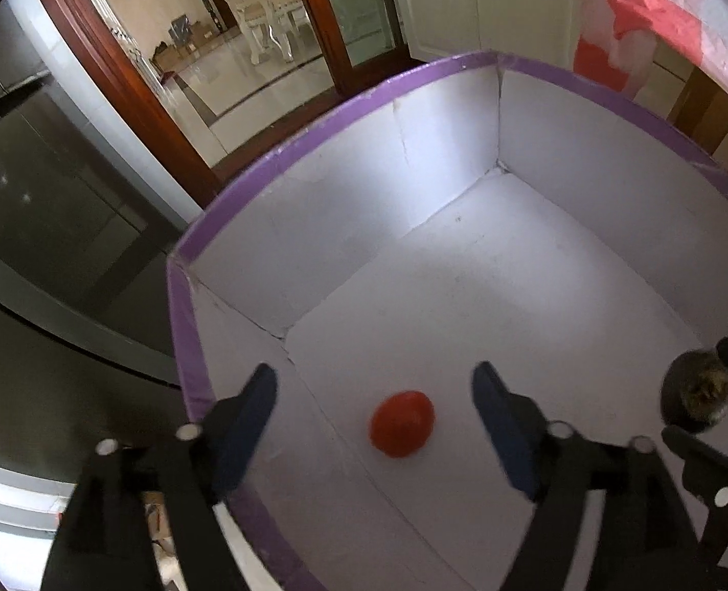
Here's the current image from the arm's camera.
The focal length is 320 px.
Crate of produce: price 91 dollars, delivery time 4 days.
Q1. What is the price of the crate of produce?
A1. 91 dollars

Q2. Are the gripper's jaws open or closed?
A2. Open

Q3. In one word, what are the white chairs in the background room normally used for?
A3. Sitting

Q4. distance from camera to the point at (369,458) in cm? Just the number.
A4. 17.4

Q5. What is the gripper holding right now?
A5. The gripper isn't holding anything.

